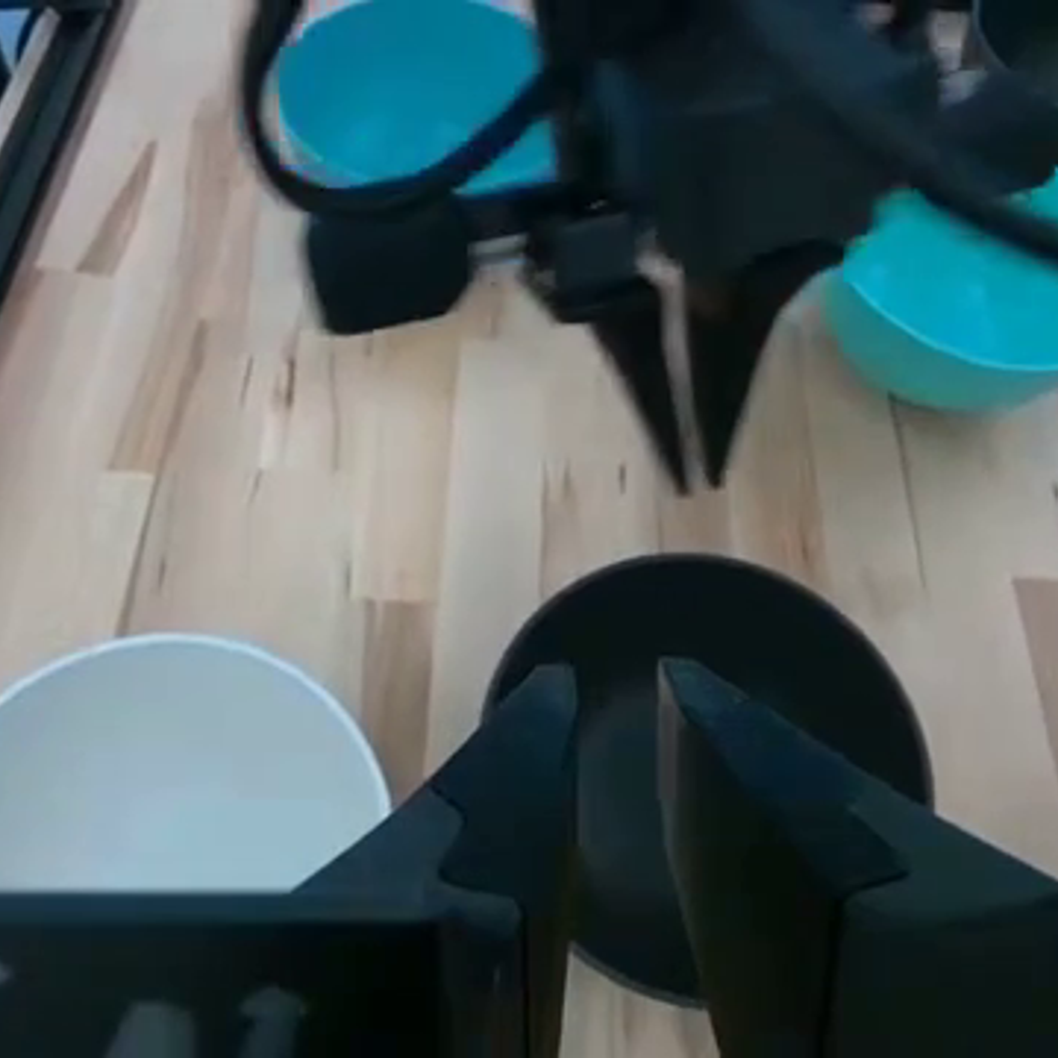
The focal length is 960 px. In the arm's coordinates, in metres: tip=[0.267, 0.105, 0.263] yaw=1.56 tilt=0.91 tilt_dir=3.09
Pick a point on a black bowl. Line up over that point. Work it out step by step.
Black bowl: at (700, 606)
Spot straight below the gripper: (516, 994)
Offset right in the picture ~ 0.066 m
Offset up in the picture ~ 0.126 m
Picture right, in the arm's axes = (cos(yaw), sin(yaw)) = (cos(1.56), sin(1.56)) = (0.011, 1.000)
Picture up, in the arm's axes = (-sin(yaw), cos(yaw)) = (-1.000, 0.011)
Move = offset right * picture right + offset up * picture up = 0.066 * (0.011, 1.000) + 0.126 * (-1.000, 0.011) = (-0.125, 0.067) m
Goal = tip + move = (0.267, 0.105) + (-0.125, 0.067) = (0.142, 0.172) m
Distance to move = sqrt((-0.125)**2 + 0.067**2) = 0.142 m
Lined up already (within 0.02 m)? 0.142 >= 0.02, so no
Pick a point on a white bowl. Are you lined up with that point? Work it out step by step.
White bowl: at (166, 768)
Spot straight below the gripper: (516, 994)
Offset right in the picture ~ -0.131 m
Offset up in the picture ~ 0.071 m
Picture right, in the arm's axes = (cos(yaw), sin(yaw)) = (cos(1.56), sin(1.56)) = (0.011, 1.000)
Picture up, in the arm's axes = (-sin(yaw), cos(yaw)) = (-1.000, 0.011)
Move = offset right * picture right + offset up * picture up = -0.131 * (0.011, 1.000) + 0.071 * (-1.000, 0.011) = (-0.072, -0.130) m
Goal = tip + move = (0.267, 0.105) + (-0.072, -0.130) = (0.195, -0.025) m
Distance to move = sqrt((-0.072)**2 + (-0.130)**2) = 0.149 m
Lined up (within 0.02 m)? 0.149 >= 0.02, so no
